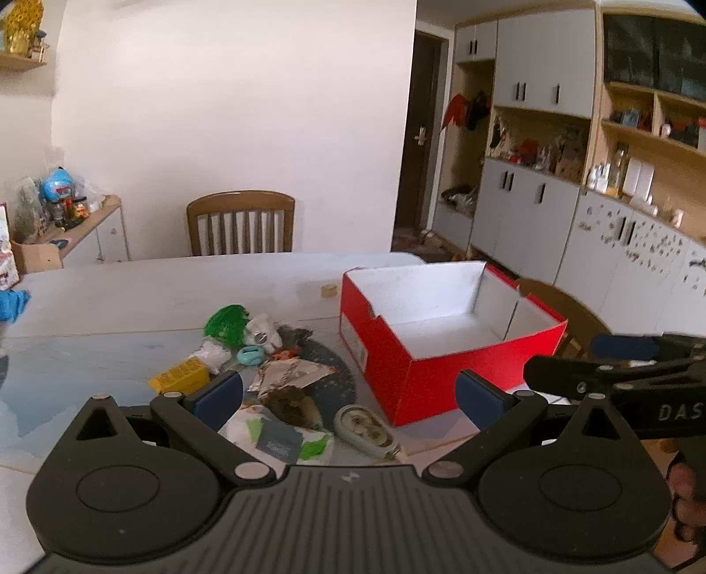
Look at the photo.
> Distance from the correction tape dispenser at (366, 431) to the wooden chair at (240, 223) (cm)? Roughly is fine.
118
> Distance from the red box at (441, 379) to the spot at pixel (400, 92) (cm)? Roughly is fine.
136
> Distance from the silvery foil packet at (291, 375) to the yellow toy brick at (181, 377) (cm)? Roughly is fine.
15
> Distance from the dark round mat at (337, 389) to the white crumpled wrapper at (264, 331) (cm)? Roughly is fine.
13
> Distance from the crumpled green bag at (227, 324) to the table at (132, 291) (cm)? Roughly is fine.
30
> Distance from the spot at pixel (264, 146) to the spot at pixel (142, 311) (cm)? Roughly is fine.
95
